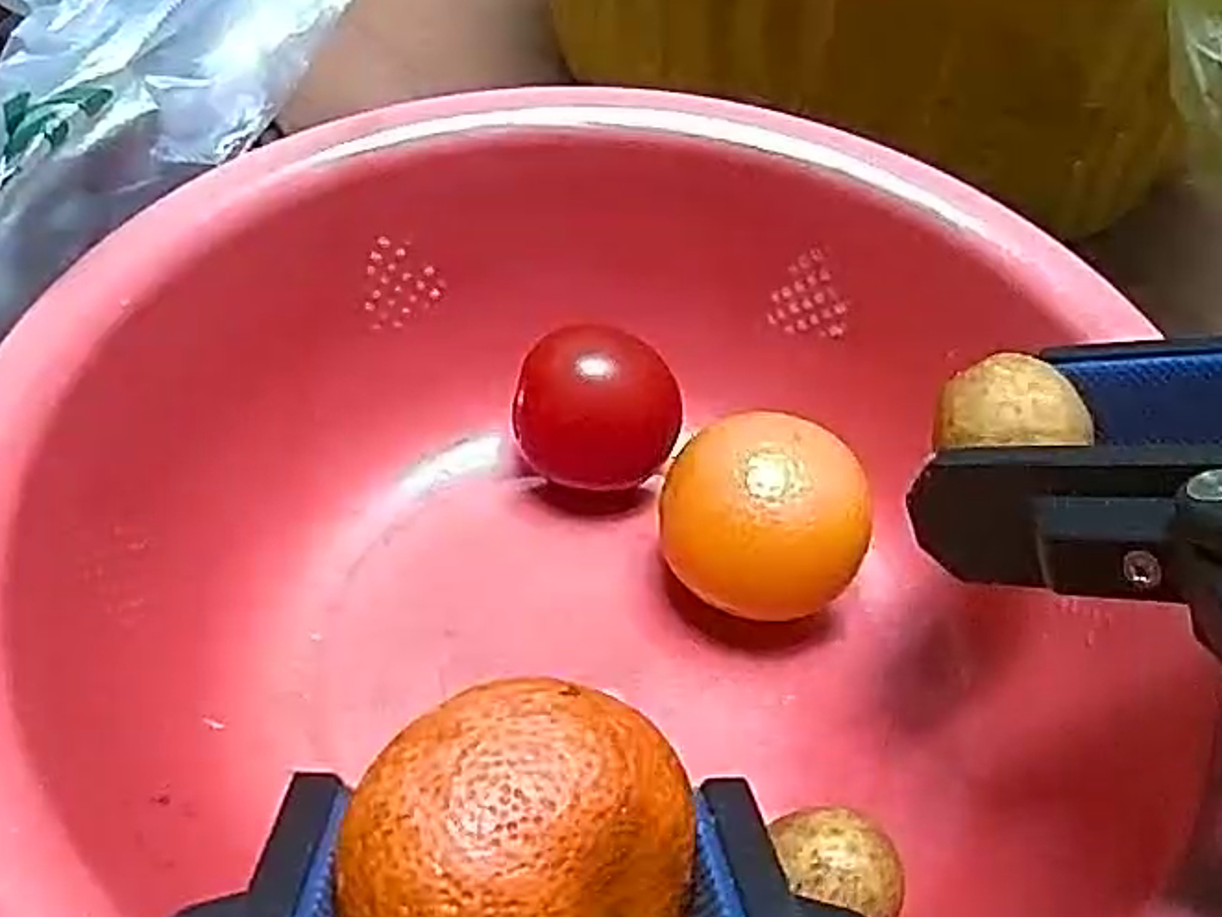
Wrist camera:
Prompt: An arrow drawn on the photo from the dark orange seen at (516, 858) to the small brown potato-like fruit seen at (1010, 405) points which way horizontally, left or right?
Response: right

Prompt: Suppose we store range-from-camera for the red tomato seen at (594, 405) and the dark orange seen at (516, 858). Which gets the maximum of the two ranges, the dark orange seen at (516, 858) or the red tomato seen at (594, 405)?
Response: the red tomato

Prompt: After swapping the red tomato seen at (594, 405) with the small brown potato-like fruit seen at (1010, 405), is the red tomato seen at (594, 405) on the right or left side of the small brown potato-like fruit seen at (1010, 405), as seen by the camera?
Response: right

